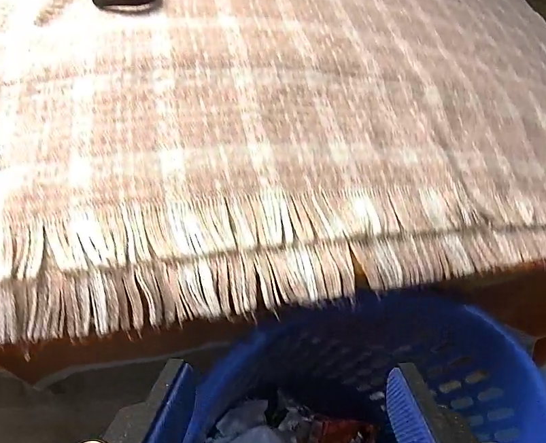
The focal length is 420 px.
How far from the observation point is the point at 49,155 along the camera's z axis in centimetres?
16.2

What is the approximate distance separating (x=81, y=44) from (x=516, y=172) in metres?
0.266

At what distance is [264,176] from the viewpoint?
181mm

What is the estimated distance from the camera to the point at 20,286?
0.135 metres

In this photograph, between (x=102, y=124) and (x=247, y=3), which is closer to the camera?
(x=102, y=124)

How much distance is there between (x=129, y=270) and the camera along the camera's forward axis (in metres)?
0.148

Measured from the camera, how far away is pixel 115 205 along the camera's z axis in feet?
0.519

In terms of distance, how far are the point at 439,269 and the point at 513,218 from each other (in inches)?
2.77

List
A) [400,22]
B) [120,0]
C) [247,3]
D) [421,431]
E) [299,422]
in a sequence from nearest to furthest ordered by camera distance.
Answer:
[421,431] → [120,0] → [247,3] → [400,22] → [299,422]

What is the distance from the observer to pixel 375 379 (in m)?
0.352

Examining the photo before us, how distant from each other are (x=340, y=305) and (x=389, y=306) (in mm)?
80

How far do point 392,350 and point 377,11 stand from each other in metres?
0.254

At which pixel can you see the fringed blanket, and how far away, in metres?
[219,107], 0.194 metres

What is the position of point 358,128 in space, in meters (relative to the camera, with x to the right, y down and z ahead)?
(0.044, -0.049, 0.211)

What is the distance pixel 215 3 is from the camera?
23.4 centimetres

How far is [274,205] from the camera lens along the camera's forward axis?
0.573 feet

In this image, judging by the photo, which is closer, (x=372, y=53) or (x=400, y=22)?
(x=372, y=53)

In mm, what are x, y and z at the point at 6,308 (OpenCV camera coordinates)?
(-100, 30, 132)
